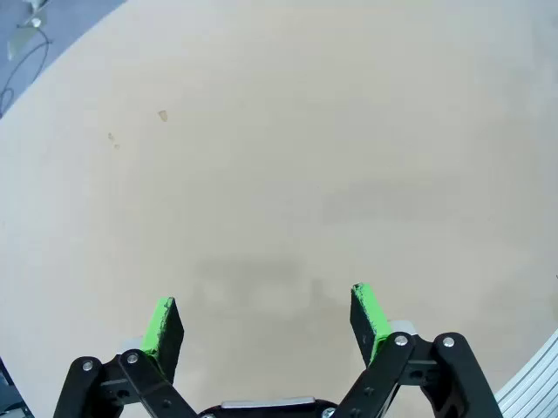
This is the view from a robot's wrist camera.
**how far apart pixel column 549, row 202 and pixel column 289, row 46
A: 11.7in
B: 6.5in**
A: 11.7in

**how far apart pixel column 507, row 348 and pixel column 418, row 91
A: 10.1in
B: 14.8in**
A: 10.1in

**how far apart pixel column 274, row 301 and pixel column 263, row 21
A: 10.3in
B: 44.7in
C: 93.1in
D: 21.5in**
A: 10.3in

**Between pixel column 507, row 348 and pixel column 263, row 21, which is further from where the shot was taken?
A: pixel column 263, row 21
B: pixel column 507, row 348**
A: pixel column 263, row 21

**Report the depth value at pixel column 549, row 202.
A: 9.0in
B: 5.2in
C: 26.8in
D: 15.6in**
A: 9.0in

